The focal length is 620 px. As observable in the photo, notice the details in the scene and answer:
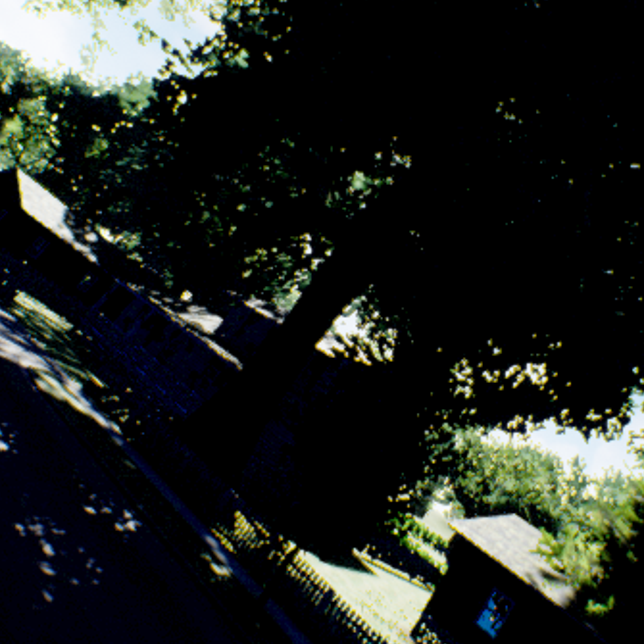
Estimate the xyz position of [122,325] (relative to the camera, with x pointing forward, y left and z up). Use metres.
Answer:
(49.21, 14.61, -0.08)

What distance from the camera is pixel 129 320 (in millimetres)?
49129

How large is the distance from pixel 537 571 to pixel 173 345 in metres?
29.3

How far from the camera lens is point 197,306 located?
52.7 metres

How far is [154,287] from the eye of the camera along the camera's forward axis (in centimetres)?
6189

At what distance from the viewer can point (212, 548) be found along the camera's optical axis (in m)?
18.4

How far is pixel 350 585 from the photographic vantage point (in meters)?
27.5

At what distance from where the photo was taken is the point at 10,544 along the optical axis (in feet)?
37.0

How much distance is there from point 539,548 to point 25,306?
31973mm

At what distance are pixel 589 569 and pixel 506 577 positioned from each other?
130 inches

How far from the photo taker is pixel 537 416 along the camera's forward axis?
26.7m

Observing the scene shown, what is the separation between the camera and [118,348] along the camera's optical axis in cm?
3942

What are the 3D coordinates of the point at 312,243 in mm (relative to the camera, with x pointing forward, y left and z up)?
(30644, 285, 3982)

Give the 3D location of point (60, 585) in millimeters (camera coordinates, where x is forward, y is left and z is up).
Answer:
(11098, 4122, -4226)

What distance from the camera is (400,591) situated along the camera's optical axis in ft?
117
